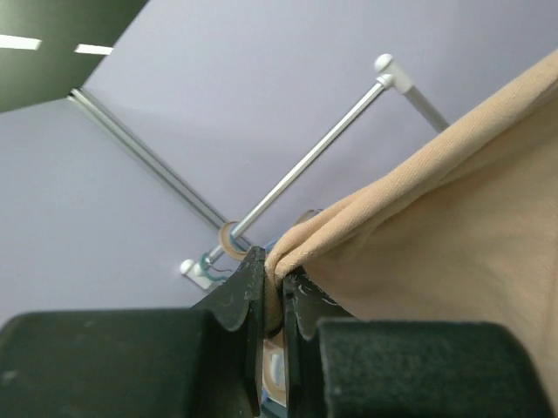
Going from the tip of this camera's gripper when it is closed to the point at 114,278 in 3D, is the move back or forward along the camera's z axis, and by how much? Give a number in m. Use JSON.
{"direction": "forward", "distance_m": 0.359}

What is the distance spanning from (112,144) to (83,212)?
22.2cm

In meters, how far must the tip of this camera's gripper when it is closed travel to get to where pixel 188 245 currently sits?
0.570

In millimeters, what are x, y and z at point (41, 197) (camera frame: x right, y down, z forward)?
(-353, -22, 497)

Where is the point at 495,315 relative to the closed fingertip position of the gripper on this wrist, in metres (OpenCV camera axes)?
(0.111, 0.033, 0.021)

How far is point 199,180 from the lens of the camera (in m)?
0.770

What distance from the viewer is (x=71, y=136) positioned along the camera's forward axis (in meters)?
0.628

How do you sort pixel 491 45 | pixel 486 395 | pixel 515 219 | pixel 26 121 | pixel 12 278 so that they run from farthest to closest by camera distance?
pixel 491 45, pixel 26 121, pixel 12 278, pixel 515 219, pixel 486 395

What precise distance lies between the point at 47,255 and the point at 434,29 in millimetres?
749

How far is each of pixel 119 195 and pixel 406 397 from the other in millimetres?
673

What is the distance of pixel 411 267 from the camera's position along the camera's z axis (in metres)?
0.171

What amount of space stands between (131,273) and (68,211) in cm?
13.6

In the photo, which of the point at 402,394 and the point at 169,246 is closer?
the point at 402,394

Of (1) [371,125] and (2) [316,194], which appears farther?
(2) [316,194]

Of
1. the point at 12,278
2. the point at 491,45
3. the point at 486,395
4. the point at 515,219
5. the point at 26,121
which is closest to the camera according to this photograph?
the point at 486,395

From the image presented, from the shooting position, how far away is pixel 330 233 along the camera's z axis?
4.65 inches

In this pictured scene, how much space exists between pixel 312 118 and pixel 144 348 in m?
0.709

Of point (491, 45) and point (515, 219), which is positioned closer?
point (515, 219)

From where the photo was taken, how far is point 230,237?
58.7 cm

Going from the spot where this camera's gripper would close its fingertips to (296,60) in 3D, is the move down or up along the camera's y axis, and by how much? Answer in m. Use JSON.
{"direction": "up", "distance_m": 0.317}

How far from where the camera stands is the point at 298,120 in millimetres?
709

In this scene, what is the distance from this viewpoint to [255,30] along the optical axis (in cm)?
64.5

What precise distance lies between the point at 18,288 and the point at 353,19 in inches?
26.72

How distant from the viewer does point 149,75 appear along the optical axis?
2.242ft

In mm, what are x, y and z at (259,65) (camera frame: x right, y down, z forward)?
(-41, -290, 669)

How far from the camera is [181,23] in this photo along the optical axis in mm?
644

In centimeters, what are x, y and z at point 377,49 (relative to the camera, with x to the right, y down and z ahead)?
(18.7, -31.5, 65.1)
